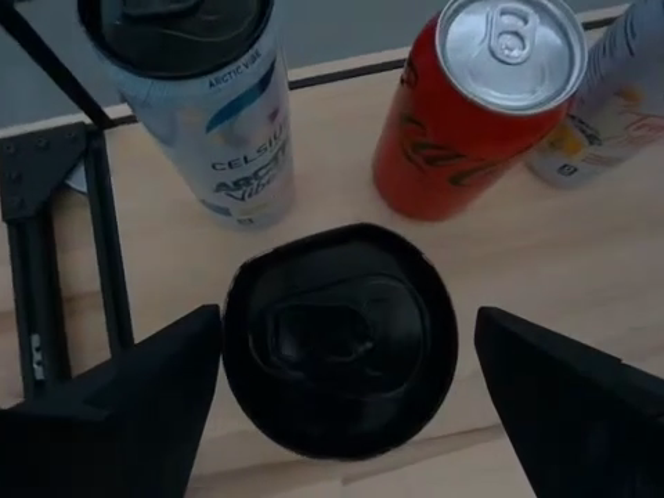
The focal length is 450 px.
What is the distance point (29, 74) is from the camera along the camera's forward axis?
124.8cm

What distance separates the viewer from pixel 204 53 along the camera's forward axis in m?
0.12

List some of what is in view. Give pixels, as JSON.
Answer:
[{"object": "black-topped can", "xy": [342, 339]}]

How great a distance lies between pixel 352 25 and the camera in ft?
4.33

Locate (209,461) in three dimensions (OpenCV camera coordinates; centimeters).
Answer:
(-7.7, 13.4, 27.7)

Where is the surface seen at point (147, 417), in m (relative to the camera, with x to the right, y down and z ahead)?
(-0.027, 0.025, 0.065)

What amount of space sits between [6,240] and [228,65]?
27.2 centimetres

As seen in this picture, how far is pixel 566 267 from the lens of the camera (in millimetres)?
270

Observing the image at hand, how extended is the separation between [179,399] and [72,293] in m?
0.26

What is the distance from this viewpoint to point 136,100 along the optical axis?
0.13 metres

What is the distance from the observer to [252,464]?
27.8 cm

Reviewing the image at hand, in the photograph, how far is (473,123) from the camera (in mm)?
160

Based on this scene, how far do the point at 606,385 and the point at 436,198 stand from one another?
16.4 centimetres

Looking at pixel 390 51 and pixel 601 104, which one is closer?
pixel 601 104

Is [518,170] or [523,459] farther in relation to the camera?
[518,170]

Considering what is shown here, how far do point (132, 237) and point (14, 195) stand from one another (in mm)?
96

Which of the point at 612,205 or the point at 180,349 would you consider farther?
the point at 612,205

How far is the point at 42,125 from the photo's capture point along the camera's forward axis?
319mm
